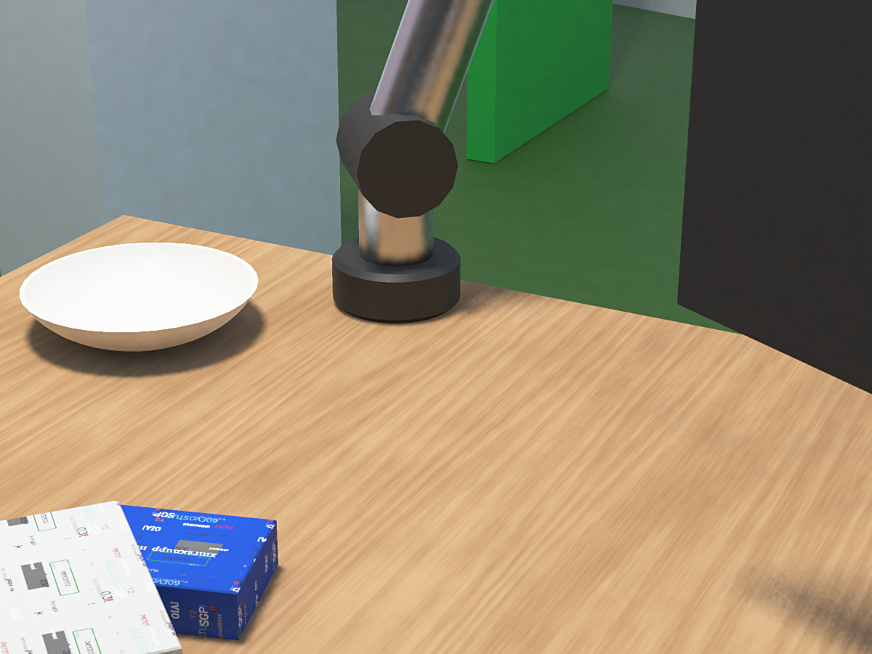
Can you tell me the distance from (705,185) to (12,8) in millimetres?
1444

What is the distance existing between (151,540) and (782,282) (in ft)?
1.07

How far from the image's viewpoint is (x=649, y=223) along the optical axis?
3.26 m

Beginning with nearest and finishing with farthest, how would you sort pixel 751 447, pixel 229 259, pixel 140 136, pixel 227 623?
pixel 227 623 < pixel 751 447 < pixel 229 259 < pixel 140 136

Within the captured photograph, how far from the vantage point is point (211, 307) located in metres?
1.15

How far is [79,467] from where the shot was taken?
961 millimetres

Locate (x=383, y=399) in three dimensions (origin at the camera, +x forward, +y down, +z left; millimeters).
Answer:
(1041, 44, 32)

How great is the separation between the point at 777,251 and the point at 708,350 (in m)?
0.36

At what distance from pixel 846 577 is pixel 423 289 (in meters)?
0.38

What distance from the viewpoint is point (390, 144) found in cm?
109.8

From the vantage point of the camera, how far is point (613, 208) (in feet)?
10.92

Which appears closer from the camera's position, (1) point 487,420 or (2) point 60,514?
(2) point 60,514

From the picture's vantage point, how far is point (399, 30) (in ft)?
3.64

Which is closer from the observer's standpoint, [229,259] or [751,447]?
[751,447]

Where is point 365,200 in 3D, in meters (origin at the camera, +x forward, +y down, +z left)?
(1.136, -0.083, 0.047)

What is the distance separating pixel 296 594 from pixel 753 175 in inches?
11.79

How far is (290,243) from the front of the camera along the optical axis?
8.247 feet

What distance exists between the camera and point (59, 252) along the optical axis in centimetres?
126.2

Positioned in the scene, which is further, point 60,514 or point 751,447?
point 751,447

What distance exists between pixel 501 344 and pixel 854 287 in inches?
16.61

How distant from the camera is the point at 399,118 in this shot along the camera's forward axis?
1.10 m

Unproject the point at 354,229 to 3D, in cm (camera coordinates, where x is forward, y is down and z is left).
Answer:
(322.2, -18.2, 15.3)

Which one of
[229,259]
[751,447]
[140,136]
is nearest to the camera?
[751,447]
